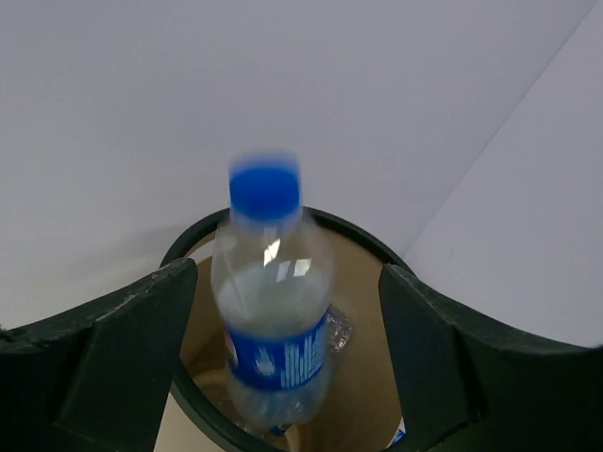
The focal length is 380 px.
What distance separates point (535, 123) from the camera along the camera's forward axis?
0.50 metres

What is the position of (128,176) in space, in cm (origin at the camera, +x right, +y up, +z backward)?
(-12.9, 3.7, -28.0)

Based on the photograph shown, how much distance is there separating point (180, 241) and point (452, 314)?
18.2 centimetres

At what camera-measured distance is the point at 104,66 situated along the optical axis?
222mm

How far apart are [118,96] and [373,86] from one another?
8.65 inches

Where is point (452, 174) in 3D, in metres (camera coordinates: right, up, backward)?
(0.227, 0.078, -0.563)

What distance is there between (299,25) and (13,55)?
176mm

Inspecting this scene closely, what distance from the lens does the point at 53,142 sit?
0.773 ft

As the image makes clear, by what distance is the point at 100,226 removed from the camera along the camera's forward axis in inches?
11.74

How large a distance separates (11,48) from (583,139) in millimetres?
568

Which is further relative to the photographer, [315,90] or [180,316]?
[315,90]

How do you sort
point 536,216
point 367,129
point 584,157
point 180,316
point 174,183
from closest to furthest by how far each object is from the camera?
point 180,316, point 174,183, point 367,129, point 584,157, point 536,216

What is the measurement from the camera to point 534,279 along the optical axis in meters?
0.53

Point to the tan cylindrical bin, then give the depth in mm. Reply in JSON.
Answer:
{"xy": [363, 312], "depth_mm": 315}

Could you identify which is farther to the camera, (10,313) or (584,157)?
(584,157)

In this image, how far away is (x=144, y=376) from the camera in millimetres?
105

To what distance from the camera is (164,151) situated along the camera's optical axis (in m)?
0.28

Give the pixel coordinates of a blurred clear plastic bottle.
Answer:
[273, 321]

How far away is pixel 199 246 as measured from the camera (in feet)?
0.81
